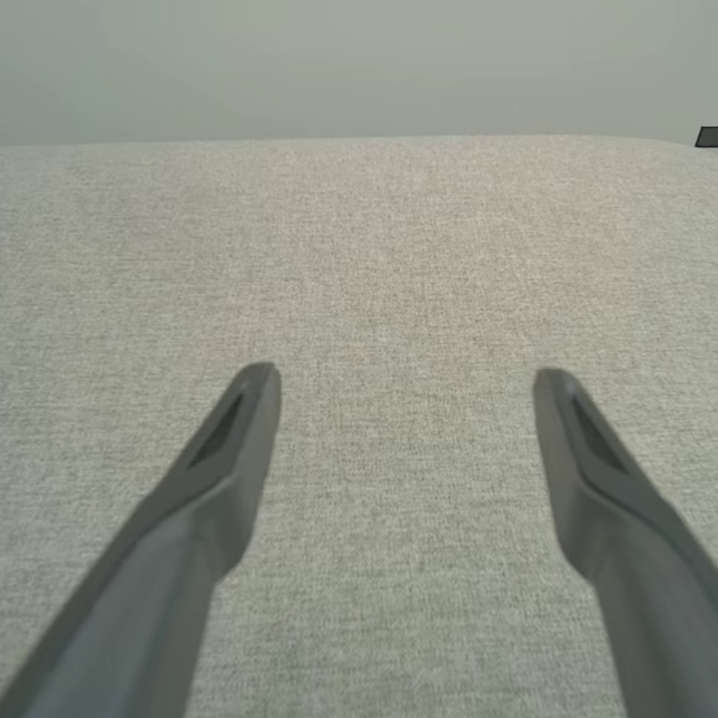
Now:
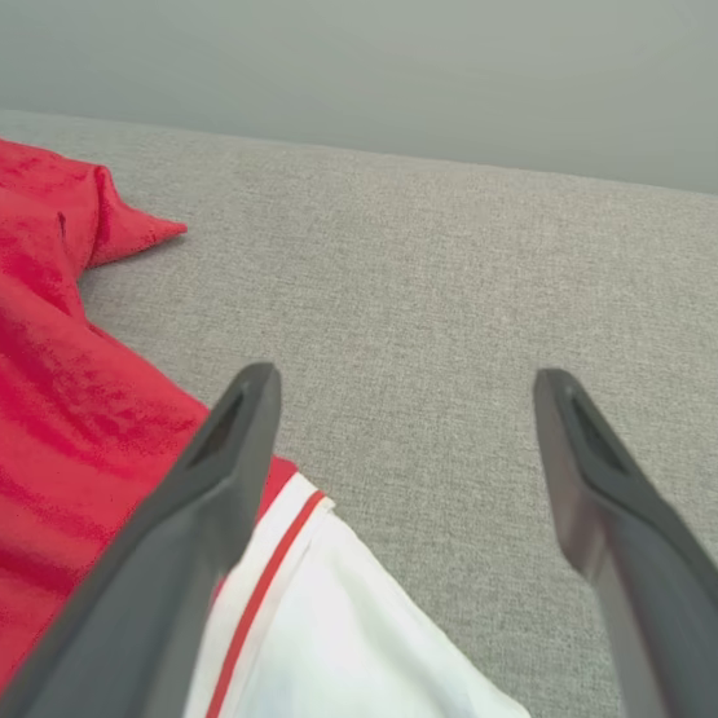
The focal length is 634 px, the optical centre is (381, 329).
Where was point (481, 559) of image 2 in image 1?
[383, 502]
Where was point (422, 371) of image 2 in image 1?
[294, 322]
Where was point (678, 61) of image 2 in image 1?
[523, 18]
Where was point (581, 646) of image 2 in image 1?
[514, 573]
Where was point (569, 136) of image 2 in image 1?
[435, 112]
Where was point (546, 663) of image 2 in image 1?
[476, 601]
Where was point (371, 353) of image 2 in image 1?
[233, 313]
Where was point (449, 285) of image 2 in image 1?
[317, 237]
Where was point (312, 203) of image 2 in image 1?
[158, 184]
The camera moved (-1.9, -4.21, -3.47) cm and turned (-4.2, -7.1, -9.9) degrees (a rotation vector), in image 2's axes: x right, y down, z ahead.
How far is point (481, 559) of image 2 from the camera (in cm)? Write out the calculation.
Match in image 1: (383, 502)
Lens distortion: small
With the camera's turn undone = (383, 502) rotated by (4.2, 7.1, 9.9) degrees = (435, 458)
Parallax in y = 458 - 559 = -101 px
Pixels from centre = 458 - 329 = 129 px
Depth = (focal length × move down - pixels from centre × move ahead) / parallax = (634 × (-4.21) - 129 × (-3.47)) / (-101) = (-2669.14 - (-447.63)) / (-101) = -2221.51 / (-101) = 22.0 cm
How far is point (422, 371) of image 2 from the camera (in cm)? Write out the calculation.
Match in image 1: (294, 322)
Lens distortion: small
With the camera's turn undone = (294, 322) rotated by (4.2, 7.1, 9.9) degrees = (379, 268)
Parallax in y = 268 - 371 = -103 px
Pixels from centre = 268 - 329 = -61 px
Depth = (focal length × move down - pixels from centre × move ahead) / parallax = (634 × (-4.21) - (-61) × (-3.47)) / (-103) = (-2669.14 - 211.67) / (-103) = -2880.81 / (-103) = 28.0 cm
